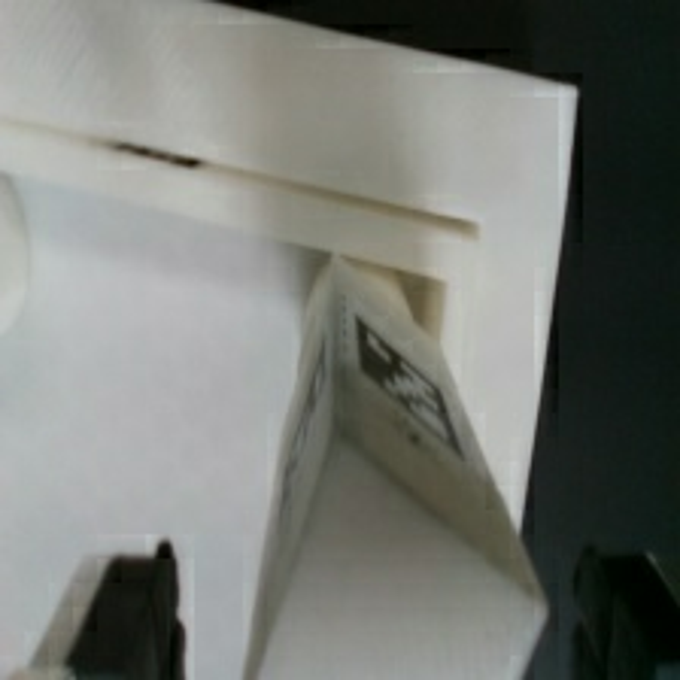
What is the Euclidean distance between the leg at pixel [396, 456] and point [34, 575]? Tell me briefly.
Going straight from the leg at pixel [396, 456] to point [34, 575] covers 148 mm.

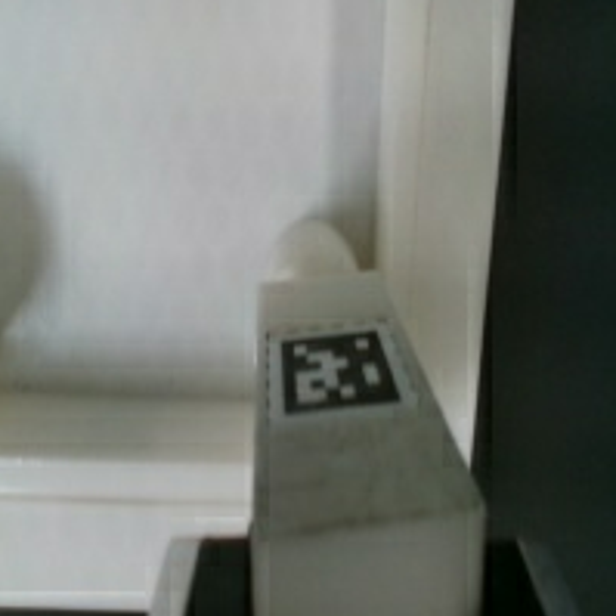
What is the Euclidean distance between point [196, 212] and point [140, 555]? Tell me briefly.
Going straight from point [196, 212] to point [140, 555] covers 57 mm.

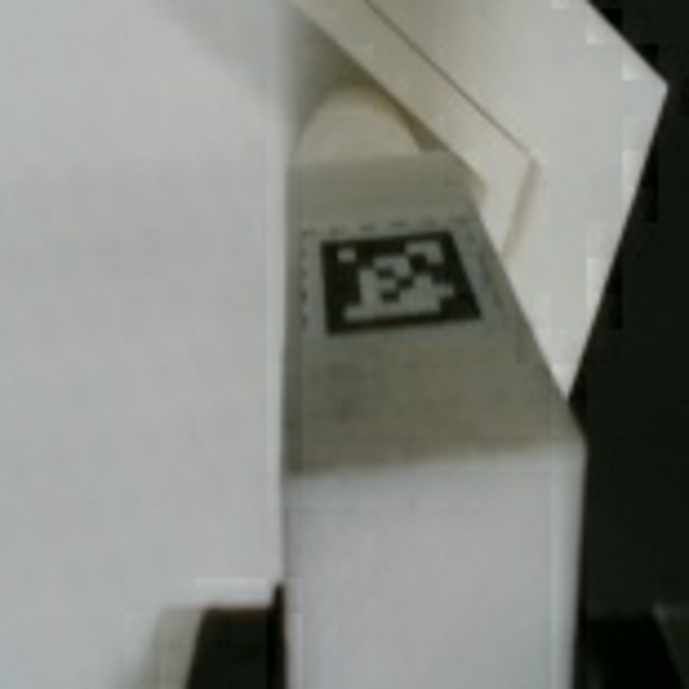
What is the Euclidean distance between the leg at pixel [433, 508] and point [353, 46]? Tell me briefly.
Going straight from the leg at pixel [433, 508] to point [353, 46] covers 79 mm.

